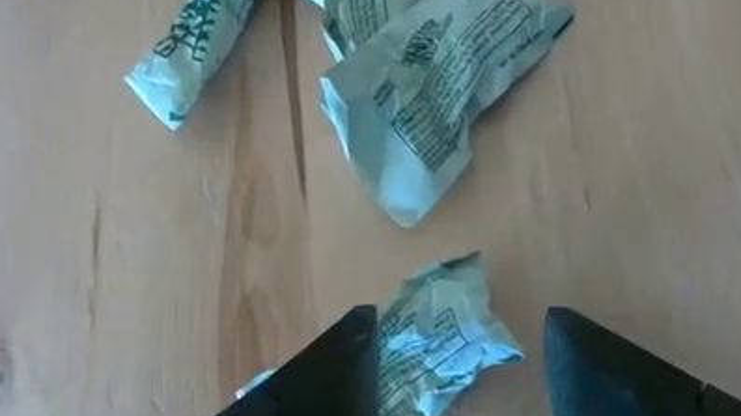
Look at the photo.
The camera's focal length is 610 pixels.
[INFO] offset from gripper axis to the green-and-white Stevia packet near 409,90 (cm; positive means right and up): [-1.0, 4.0]
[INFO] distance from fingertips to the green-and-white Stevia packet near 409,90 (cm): 4.9
